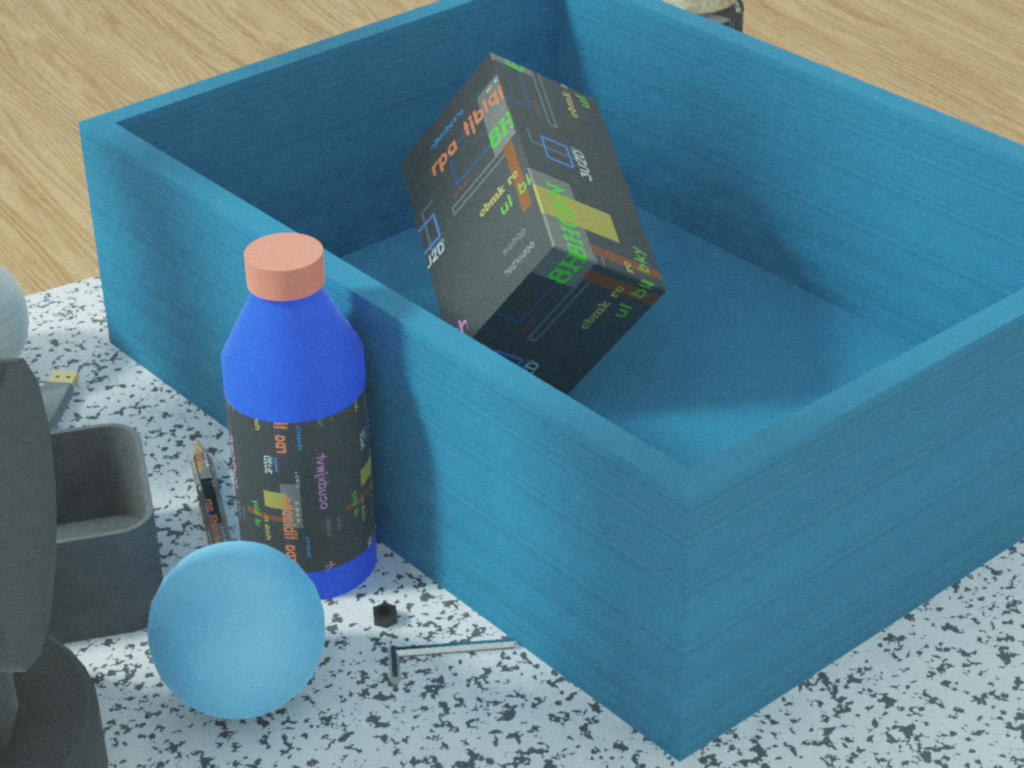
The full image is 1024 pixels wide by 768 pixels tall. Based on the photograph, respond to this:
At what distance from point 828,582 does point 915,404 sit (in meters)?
0.075

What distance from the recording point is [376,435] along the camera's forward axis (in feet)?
2.753

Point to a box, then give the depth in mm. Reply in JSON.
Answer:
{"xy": [530, 223], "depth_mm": 889}

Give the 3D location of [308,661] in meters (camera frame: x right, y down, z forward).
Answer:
(-0.075, 0.103, 0.757)

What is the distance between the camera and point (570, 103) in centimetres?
97.1

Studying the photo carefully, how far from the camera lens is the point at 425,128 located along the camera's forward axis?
42.42 inches

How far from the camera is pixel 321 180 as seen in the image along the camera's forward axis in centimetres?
104.4

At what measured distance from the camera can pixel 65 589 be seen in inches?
31.64

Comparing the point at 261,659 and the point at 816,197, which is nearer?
the point at 261,659

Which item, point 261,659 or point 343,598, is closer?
point 261,659

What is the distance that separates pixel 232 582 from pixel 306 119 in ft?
1.129

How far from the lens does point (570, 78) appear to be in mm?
1121

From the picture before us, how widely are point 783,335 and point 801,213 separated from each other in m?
0.065

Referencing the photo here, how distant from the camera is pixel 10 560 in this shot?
2.147ft

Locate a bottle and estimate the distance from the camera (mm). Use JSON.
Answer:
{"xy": [300, 418], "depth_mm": 789}

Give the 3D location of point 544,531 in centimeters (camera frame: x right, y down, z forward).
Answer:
(1.2, 5.5, 76.7)

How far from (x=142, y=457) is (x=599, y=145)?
26.8cm

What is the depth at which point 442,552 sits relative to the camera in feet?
2.732
